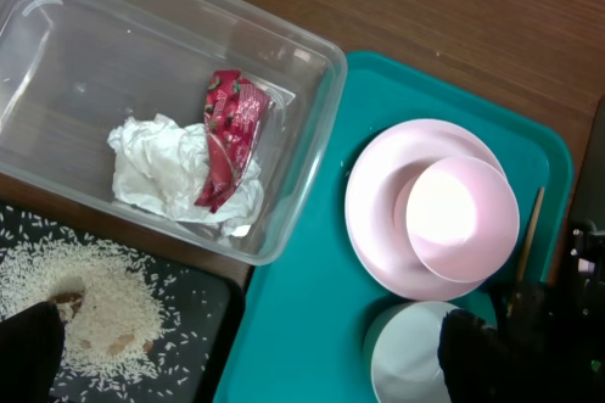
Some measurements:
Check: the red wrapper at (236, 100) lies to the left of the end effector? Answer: yes
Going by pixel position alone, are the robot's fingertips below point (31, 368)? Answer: No.
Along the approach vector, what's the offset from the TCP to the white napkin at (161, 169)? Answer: Roughly 23.9 cm ahead of the tips.
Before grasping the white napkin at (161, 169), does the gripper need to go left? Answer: yes
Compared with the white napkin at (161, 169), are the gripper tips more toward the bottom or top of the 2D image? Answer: The gripper tips are closer to the bottom edge than the white napkin at (161, 169).
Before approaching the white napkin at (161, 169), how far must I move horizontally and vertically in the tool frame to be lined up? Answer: It's 7.8 cm left and 6.6 cm down in the gripper's frame.
